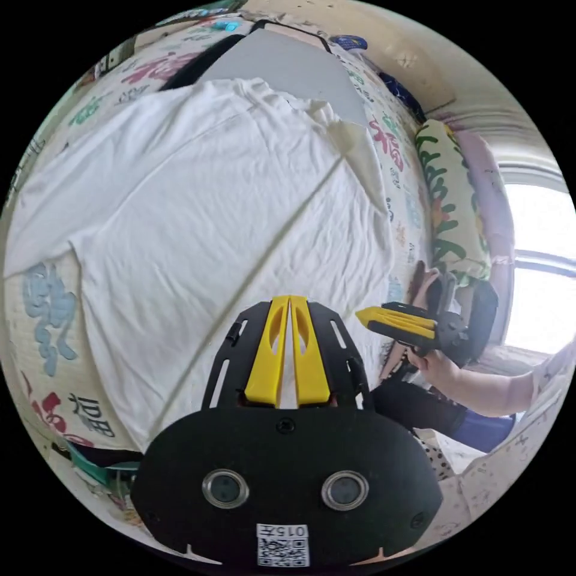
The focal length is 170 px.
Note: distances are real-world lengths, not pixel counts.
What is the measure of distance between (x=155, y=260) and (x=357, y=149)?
35.3 centimetres

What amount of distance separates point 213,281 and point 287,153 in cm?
17.9

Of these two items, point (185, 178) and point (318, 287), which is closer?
point (185, 178)

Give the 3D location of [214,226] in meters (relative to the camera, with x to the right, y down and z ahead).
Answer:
(-0.073, -0.063, 0.141)

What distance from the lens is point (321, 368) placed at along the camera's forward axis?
7.1 centimetres

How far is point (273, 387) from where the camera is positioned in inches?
2.48

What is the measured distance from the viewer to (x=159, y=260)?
12.0 cm

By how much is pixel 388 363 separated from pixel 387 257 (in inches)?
10.55

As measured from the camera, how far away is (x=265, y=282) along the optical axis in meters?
0.172

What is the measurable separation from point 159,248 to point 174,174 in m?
0.075

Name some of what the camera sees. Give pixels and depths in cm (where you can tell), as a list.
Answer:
- grey mat (288, 59)
- green-patterned pillow (446, 204)
- white long sleeve shirt (210, 180): 13.2 cm

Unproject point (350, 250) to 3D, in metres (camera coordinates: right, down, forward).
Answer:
(0.085, -0.062, 0.229)

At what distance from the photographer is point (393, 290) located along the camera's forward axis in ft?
1.105

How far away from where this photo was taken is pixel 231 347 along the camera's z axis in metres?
0.079

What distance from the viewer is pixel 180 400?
13.5cm

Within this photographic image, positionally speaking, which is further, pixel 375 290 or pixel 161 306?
pixel 375 290

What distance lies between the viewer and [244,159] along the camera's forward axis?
145mm

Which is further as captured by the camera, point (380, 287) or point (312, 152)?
point (380, 287)
